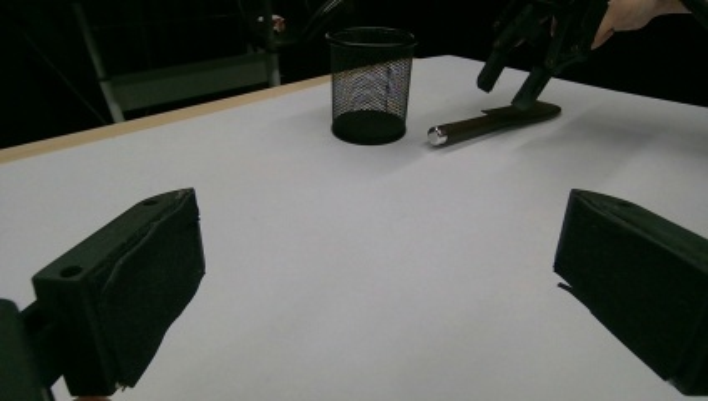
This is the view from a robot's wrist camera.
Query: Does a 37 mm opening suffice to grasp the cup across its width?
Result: no
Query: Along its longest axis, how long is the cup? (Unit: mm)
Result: 126
